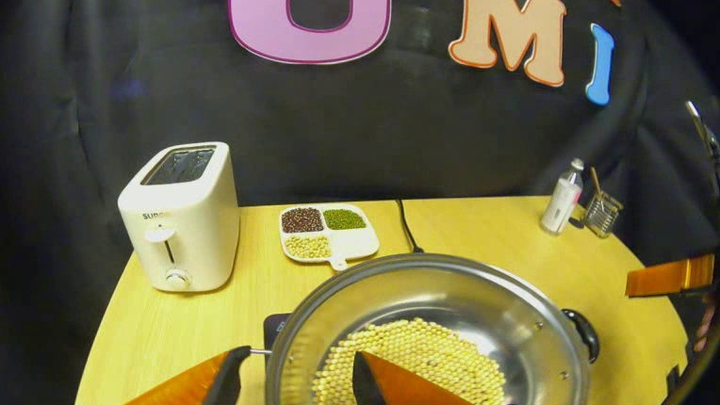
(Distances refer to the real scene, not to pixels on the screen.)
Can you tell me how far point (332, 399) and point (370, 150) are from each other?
0.462 metres

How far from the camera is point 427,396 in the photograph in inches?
3.56

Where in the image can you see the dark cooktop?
(277, 327)

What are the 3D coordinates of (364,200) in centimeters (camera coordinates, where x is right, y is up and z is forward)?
(0.9, 0.6, 61.3)

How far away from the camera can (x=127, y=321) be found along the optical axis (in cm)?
26.6

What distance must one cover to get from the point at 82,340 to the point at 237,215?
0.508 metres

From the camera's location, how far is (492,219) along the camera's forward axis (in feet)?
2.017

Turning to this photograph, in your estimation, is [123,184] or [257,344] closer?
[257,344]

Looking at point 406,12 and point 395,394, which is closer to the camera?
point 395,394

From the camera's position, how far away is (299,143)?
20.04 inches

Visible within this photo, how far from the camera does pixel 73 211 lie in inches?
13.98

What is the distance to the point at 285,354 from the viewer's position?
172 millimetres

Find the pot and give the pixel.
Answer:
[426,374]

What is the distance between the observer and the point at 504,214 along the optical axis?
653 mm

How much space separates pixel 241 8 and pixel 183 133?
0.871 feet

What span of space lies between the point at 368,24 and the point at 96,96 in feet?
1.556

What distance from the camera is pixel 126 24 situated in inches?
11.64

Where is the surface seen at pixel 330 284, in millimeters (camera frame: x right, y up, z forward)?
(-23, -76, 234)

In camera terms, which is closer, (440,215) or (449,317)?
(449,317)
